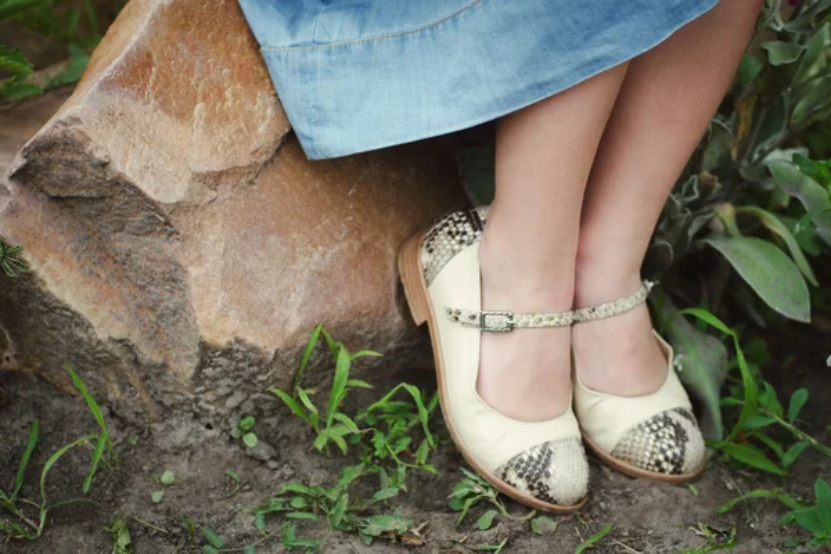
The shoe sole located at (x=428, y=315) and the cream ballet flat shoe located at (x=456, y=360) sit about 50 millimetres from each other.
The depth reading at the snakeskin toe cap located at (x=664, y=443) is 938 millimetres.
